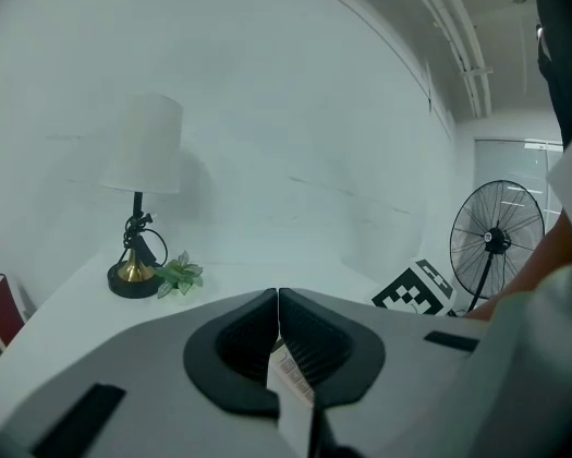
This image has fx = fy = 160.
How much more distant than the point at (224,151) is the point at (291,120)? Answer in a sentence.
The extra depth of the point at (291,120) over the point at (224,151) is 7 centimetres.
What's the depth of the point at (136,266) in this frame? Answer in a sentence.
The point at (136,266) has a depth from the camera of 26 centimetres.
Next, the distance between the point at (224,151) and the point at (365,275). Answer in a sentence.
The segment joining the point at (224,151) and the point at (365,275) has a length of 92 centimetres.
